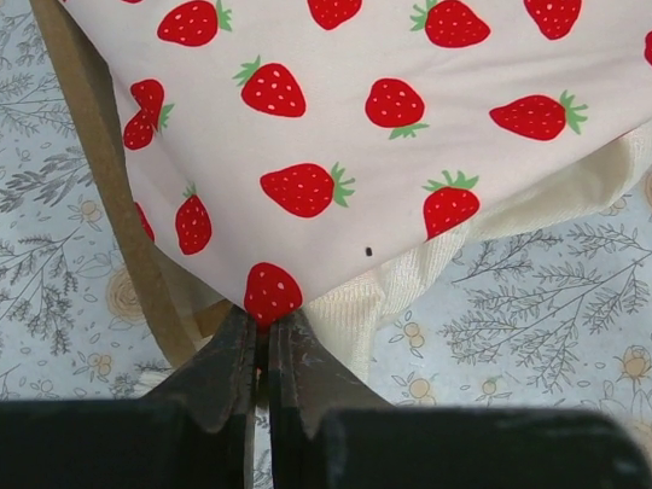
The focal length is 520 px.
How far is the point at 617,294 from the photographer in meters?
0.344

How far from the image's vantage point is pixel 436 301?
0.343 meters

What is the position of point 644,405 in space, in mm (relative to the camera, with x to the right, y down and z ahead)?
(192, 98, 331)

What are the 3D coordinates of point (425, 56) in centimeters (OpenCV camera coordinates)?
(2.9, -5.5, 15.4)

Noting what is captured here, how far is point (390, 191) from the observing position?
13.9cm

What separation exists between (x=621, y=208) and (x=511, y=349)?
11.9cm

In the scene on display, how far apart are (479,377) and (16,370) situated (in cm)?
30.6

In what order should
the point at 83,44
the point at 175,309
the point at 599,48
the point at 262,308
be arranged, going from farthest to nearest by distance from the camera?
the point at 83,44
the point at 175,309
the point at 599,48
the point at 262,308

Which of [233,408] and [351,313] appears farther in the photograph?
[351,313]

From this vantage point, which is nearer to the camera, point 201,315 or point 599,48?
point 599,48

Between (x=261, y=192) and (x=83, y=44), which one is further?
(x=83, y=44)

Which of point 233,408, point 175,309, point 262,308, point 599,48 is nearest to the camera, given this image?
point 233,408

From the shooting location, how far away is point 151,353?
336 millimetres

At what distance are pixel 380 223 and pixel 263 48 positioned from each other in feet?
0.214

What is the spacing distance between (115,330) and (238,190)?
9.58 inches

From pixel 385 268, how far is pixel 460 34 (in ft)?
0.243

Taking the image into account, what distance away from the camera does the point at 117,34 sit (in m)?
0.163

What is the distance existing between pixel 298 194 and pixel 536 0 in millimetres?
95

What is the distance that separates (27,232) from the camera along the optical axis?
0.352 metres

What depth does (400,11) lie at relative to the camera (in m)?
0.159

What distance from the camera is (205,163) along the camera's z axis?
14.4 cm

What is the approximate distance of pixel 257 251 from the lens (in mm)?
134

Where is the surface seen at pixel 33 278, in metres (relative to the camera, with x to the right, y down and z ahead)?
(-0.206, 0.024, 0.346)
